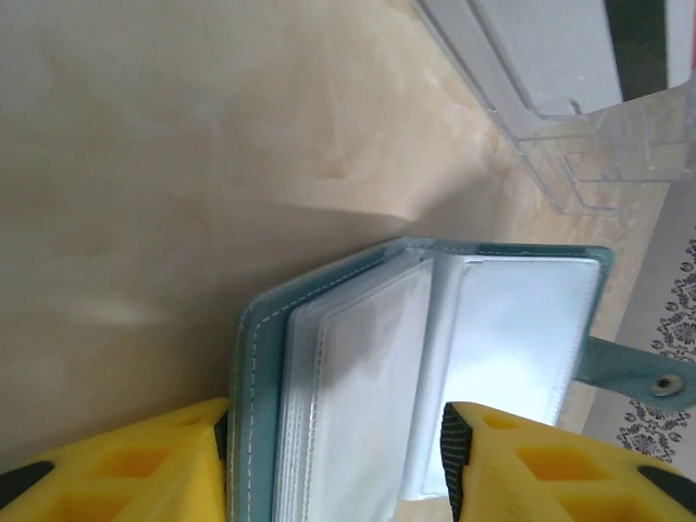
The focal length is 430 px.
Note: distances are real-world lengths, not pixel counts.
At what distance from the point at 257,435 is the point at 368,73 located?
8.6 cm

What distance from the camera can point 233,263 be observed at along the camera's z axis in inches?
3.61

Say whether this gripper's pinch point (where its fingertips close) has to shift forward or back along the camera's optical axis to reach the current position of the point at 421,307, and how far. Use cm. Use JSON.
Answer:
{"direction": "forward", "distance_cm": 3.4}

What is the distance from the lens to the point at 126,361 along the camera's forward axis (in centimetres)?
8.0

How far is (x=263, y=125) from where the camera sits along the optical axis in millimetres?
87

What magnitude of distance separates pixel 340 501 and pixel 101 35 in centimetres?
11.3

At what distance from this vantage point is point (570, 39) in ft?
0.391

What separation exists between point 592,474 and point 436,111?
10.3cm

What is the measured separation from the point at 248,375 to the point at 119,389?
0.084 feet

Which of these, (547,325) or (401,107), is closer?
(401,107)

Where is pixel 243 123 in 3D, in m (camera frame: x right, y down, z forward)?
(-0.019, -0.028, 0.084)

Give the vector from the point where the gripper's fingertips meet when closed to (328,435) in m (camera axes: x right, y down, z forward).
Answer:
(-0.003, 0.004, 0.002)

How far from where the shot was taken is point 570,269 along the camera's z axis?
143mm

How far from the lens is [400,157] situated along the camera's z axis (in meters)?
0.123

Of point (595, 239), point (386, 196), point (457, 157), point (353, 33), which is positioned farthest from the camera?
point (595, 239)

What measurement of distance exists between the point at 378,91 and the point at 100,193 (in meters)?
0.071

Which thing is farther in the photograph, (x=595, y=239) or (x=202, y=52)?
(x=595, y=239)

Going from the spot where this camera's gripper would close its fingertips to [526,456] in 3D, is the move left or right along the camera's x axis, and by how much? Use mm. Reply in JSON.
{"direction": "right", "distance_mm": 30}

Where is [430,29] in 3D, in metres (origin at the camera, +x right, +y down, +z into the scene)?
(0.025, -0.065, 0.117)

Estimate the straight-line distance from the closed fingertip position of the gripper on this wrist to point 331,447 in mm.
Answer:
10

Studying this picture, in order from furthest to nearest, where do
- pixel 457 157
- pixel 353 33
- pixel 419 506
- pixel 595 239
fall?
pixel 595 239
pixel 419 506
pixel 457 157
pixel 353 33

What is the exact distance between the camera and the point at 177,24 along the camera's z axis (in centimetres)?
7.0

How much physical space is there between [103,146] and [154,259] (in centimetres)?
2.1

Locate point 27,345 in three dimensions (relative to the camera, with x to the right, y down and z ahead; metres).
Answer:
(-0.050, 0.013, 0.067)

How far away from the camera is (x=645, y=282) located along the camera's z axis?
2.055 feet

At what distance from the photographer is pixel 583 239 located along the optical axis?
11.95 inches
